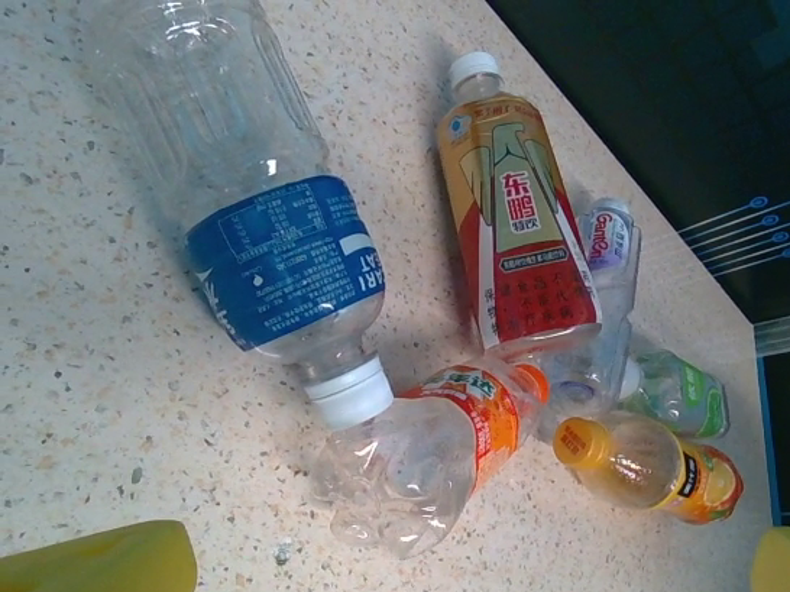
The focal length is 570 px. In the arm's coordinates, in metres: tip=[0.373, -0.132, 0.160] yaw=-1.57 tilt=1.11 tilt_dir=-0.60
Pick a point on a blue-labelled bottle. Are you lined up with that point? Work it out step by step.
Blue-labelled bottle: pixel (282, 261)
Spot straight below the gripper: (137, 551)
Error right in the image: about 0.007 m
Error up in the image: about 0.091 m
Image right, in the arm's axes = (cos(yaw), sin(yaw)) = (cos(-1.57), sin(-1.57)) = (0.001, -1.000)
Image up, in the arm's axes = (-sin(yaw), cos(yaw)) = (1.000, 0.001)
Move = error right * image right + error up * image up = 0.007 * (0.001, -1.000) + 0.091 * (1.000, 0.001) = (0.091, -0.007) m
Target = tip + move = (0.373, -0.132) + (0.091, -0.007) = (0.464, -0.139) m
Distance to move = sqrt(0.091^2 + (-0.007)^2) = 0.091 m
Lined up (within 0.02 m)? 0.091 >= 0.02, so no
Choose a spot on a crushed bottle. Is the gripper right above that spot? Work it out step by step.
Crushed bottle: pixel (434, 456)
Spot straight below the gripper: (137, 551)
Error right in the image: about 0.080 m
Error up in the image: about 0.036 m
Image right, in the arm's axes = (cos(yaw), sin(yaw)) = (cos(-1.57), sin(-1.57)) = (0.001, -1.000)
Image up, in the arm's axes = (-sin(yaw), cos(yaw)) = (1.000, 0.001)
Move = error right * image right + error up * image up = 0.080 * (0.001, -1.000) + 0.036 * (1.000, 0.001) = (0.036, -0.080) m
Target = tip + move = (0.373, -0.132) + (0.036, -0.080) = (0.409, -0.212) m
Distance to move = sqrt(0.036^2 + (-0.080)^2) = 0.088 m
Lined up (within 0.02 m)? 0.088 >= 0.02, so no
